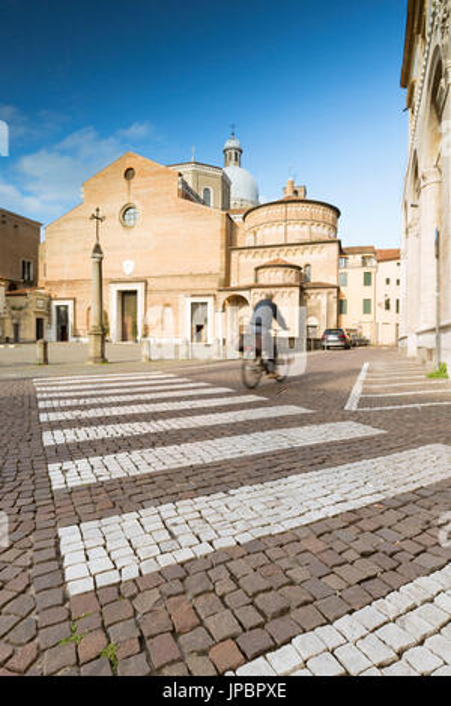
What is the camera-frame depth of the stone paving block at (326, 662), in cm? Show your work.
Edges: (306, 667), (342, 667)
True span across the line of sight ≈ 12.8 cm
Apparent span = 342 − 306 = 36 px
Focal length ≈ 360 px
Depth = focal length × true span ÷ apparent span = 360 × 12.8 ÷ 36 = 128.0 cm
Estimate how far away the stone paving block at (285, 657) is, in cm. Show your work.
Edges: (272, 667), (299, 654)
True span across the line of sight ≈ 11.0 cm
Apparent span = √((299 − 272)² + (667 − 654)²) = 30 px
Depth = focal length × true span ÷ apparent span = 360 × 11.0 ÷ 30 = 132.0 cm
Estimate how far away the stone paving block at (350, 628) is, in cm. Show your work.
Edges: (342, 617), (359, 638)
True span across the line of sight ≈ 11.1 cm
Apparent span = √((359 − 342)² + (638 − 617)²) = 27 px
Depth = focal length × true span ÷ apparent span = 360 × 11.1 ÷ 27 = 148.0 cm
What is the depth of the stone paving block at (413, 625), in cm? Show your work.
Edges: (404, 616), (422, 639)
True span across the line of sight ≈ 11.8 cm
Apparent span = √((422 − 404)² + (639 − 616)²) = 29 px
Depth = focal length × true span ÷ apparent span = 360 × 11.8 ÷ 29 = 146.5 cm
